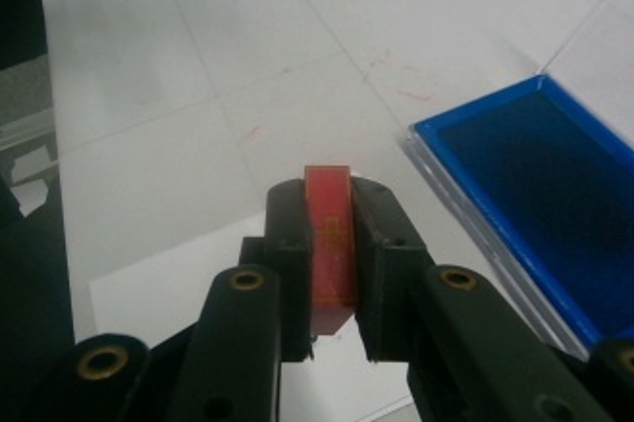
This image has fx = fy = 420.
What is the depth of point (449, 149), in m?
0.213
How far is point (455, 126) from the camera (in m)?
0.220
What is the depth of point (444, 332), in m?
0.061
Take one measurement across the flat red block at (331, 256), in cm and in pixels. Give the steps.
True span ≈ 4.0 cm
Endpoints: (327, 167), (336, 330)
Span in pixels = √((336 − 327)² + (330 − 167)²) = 163 px
